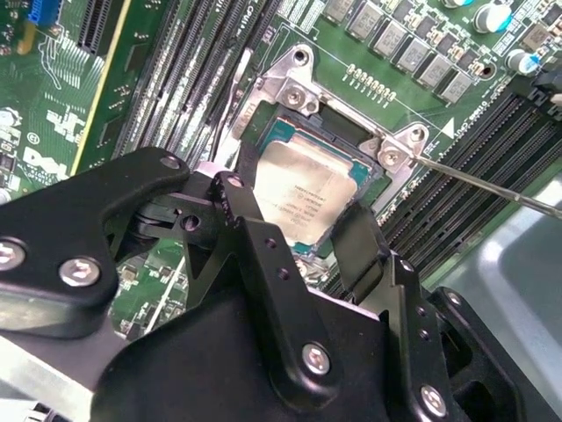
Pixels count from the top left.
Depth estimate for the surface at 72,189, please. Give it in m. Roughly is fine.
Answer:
0.08 metres.
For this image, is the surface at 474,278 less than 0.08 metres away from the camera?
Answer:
No.
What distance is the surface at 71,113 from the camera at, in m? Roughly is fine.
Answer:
0.15 metres.
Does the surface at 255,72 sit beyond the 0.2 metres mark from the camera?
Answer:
No.
